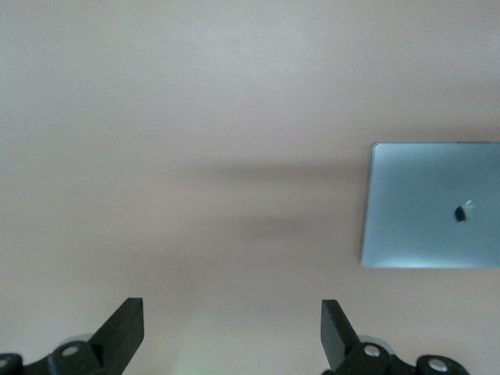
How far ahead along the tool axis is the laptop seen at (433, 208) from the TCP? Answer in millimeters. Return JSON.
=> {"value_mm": 316}
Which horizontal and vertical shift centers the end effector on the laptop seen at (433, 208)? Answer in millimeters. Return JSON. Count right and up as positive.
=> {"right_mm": 299, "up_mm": 7}
